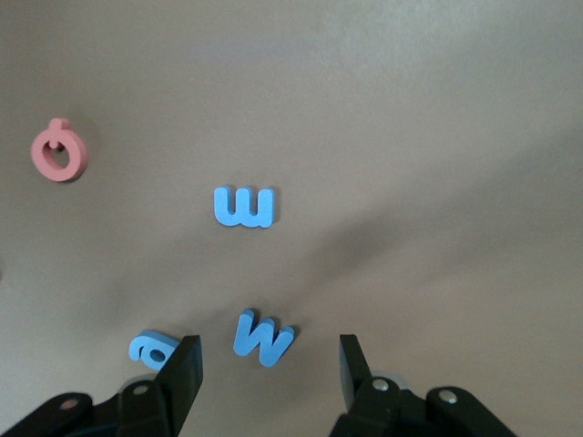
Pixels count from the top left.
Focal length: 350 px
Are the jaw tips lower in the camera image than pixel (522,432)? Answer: No.
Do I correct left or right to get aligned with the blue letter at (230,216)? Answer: Left.
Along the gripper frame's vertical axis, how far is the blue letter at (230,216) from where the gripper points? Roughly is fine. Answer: Up: 0.06 m.
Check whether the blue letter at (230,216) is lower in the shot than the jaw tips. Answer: No.
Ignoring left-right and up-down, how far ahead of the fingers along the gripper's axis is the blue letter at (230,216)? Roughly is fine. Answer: Around 0.06 m.
